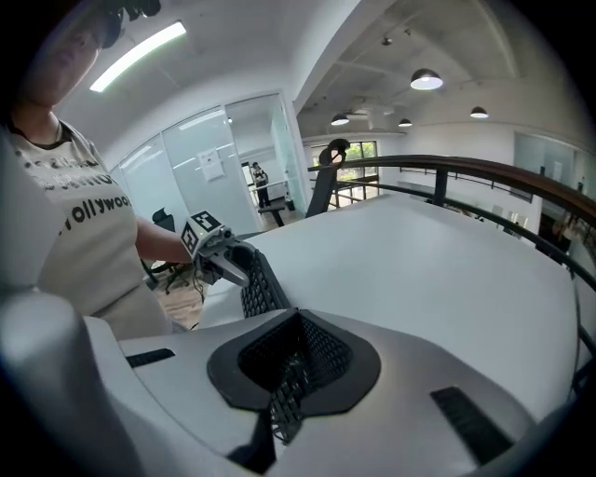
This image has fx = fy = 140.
Query: Of the spot at (387,139) and the spot at (401,274), which one is farther from the camera? Reply in plain English.
Result: I think the spot at (387,139).
Query: Depth estimate for the spot at (188,319), please. (Unit: metres) Reply in plain English.
Result: The depth is 1.31 m.
Query: How far is the spot at (302,178) from me, looking through this camera (metres)? Reply in plain English.
Result: 2.22 m.
Query: At what distance from the camera does the spot at (182,309) appear (metres)? Reply in plain English.
Result: It's 1.45 m away.
Query: Checking: how far is the spot at (362,222) from the spot at (188,319) (metres)? Reply in plain English.
Result: My estimate is 2.04 m.
